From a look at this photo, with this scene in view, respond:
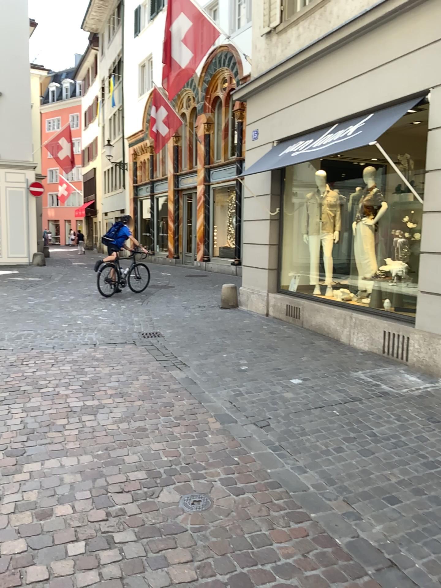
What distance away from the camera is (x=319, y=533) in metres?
2.48

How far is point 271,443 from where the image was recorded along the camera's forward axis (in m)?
3.48

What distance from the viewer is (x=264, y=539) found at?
2.39 m

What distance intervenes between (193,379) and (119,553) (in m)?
2.67

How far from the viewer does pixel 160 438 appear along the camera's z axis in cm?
348

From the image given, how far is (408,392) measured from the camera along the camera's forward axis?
4414mm

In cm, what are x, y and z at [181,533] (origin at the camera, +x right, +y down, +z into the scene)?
(-19, 117, 240)

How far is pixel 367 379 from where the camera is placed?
4.79 meters

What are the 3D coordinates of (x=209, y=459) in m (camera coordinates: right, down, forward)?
(-0.08, 1.09, 3.20)

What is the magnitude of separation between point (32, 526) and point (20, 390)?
7.00 feet

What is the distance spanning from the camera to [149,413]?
12.9 ft

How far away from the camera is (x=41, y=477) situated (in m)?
2.87

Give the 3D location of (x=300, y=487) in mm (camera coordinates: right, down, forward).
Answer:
(471, 1154, 2914)

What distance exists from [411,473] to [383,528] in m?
0.66

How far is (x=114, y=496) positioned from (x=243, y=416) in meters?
1.49

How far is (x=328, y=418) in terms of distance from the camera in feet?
12.8
